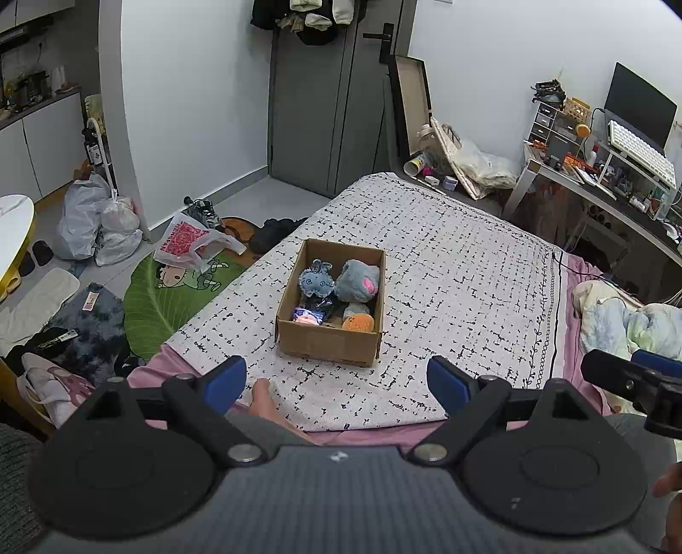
Is a green leaf mat visible? (yes/no) -> yes
Compared with pixel (289, 183), is pixel (291, 292) farther from the camera? (yes/no) -> no
Pixel (530, 334) closer than 10 in to the lens? (yes/no) -> no
Point to the grey door, then give the depth in inches. Not visible? Then just say "NOT_FOUND". -> (325, 98), 58.0 in
Point to the cardboard box. Not visible? Then just say "NOT_FOUND". -> (328, 340)
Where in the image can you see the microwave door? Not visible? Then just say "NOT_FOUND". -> NOT_FOUND
